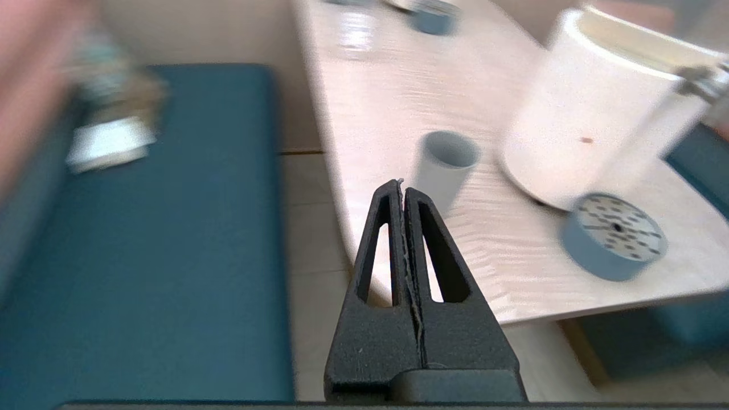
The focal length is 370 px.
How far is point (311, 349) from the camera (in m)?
1.139
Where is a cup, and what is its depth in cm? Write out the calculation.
Pixel: (449, 155)
Edge pixels: (418, 154), (464, 181)
Span in pixels = sqrt((464 - 418)**2 + (181 - 154)**2) = 53 px
Real span ~ 7.1 cm
Distance from the camera = focal length * real span / span in pixels = 370 * 7.1 / 53 = 49.6 cm
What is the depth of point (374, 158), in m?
0.633
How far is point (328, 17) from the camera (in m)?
1.044
